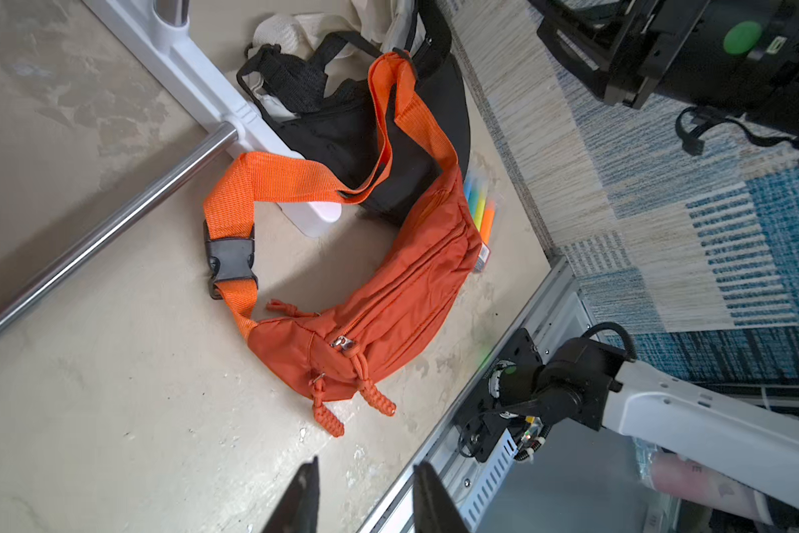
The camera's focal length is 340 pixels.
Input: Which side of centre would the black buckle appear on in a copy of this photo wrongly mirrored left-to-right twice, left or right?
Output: left
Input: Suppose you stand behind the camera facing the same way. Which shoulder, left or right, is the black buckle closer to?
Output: left
